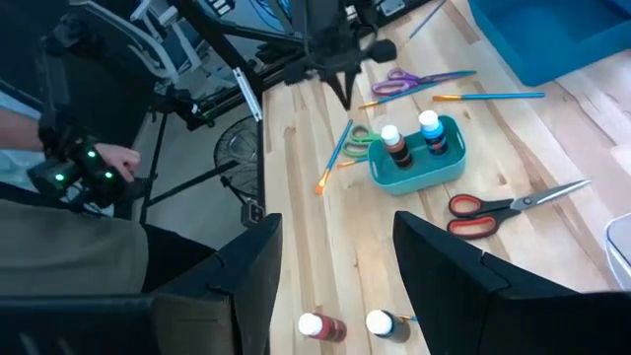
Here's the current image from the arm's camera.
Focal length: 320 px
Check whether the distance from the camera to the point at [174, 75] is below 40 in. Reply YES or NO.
NO

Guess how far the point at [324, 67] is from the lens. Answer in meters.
0.468 m

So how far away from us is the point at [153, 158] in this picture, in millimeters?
2807 mm

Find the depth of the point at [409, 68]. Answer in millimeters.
704 mm

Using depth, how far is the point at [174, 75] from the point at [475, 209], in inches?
87.9 in

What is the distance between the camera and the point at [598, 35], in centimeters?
46.0 cm

